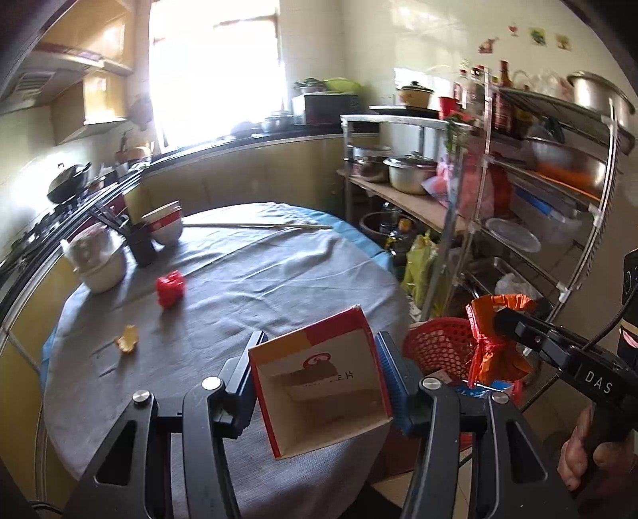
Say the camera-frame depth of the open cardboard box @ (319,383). 0.093 m
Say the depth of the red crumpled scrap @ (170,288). 0.395 m
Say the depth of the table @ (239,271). 0.487 m
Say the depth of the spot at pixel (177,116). 1.538 m
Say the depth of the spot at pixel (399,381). 0.080 m
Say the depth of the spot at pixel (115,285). 0.478 m
